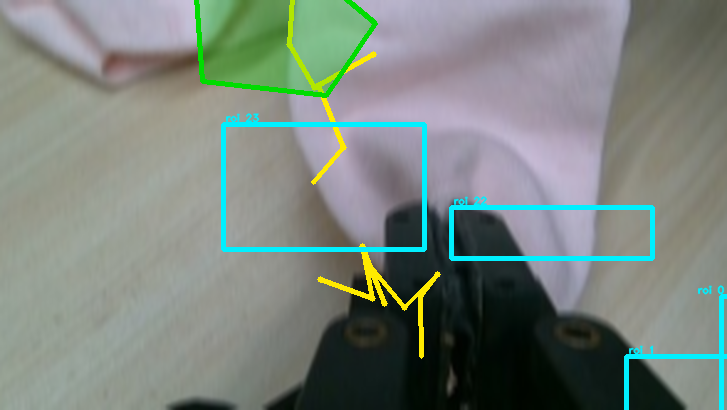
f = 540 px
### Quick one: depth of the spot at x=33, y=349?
The camera sees the spot at x=33, y=349 at a depth of 12.6 cm.

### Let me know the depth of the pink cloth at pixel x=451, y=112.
The pink cloth at pixel x=451, y=112 lies at roughly 12.0 cm from the camera.

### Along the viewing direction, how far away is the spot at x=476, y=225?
The camera sees the spot at x=476, y=225 at a depth of 9.1 cm.

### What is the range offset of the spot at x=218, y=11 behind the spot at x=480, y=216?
Relative to the camera, the spot at x=218, y=11 is deeper than the spot at x=480, y=216 by 6.8 cm.

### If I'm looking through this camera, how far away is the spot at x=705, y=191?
The distance from the camera to the spot at x=705, y=191 is 15.6 cm.

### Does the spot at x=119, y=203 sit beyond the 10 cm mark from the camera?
Yes

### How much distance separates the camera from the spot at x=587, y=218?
The spot at x=587, y=218 sits 11.7 cm from the camera.

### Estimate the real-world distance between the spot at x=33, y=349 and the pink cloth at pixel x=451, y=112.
The direct distance between the spot at x=33, y=349 and the pink cloth at pixel x=451, y=112 works out to 11.0 cm.

